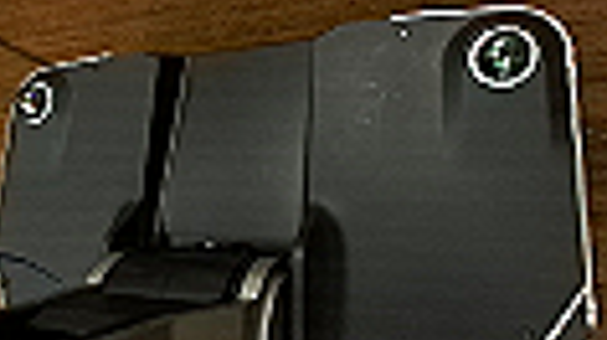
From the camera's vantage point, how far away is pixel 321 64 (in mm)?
474

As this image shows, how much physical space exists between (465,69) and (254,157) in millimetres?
230

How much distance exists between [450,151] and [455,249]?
0.281 feet

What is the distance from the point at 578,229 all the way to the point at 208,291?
298 mm

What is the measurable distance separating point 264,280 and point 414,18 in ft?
0.927

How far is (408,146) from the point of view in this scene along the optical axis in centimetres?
43.2

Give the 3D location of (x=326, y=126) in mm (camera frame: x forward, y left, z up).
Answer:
(457, -22, 43)

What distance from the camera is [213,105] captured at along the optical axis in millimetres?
553

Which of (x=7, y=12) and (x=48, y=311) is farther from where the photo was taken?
(x=7, y=12)

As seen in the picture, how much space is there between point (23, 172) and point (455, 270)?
52.5cm

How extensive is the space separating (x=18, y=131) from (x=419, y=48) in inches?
19.94

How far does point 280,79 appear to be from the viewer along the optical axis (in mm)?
536

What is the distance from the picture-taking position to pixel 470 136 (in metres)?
0.419

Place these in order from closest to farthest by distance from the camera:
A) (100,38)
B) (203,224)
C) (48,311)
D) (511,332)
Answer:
(48,311)
(511,332)
(203,224)
(100,38)

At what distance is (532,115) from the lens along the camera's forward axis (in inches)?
16.04

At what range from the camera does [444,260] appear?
405 millimetres

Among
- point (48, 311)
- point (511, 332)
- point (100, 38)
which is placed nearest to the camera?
point (48, 311)

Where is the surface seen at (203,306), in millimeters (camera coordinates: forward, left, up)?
(332, 73, -99)

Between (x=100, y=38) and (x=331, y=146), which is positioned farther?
(x=100, y=38)

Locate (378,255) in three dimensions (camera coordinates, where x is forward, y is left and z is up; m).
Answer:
(0.416, -0.066, -0.076)

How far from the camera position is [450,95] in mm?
429

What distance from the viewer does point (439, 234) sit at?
1.345ft
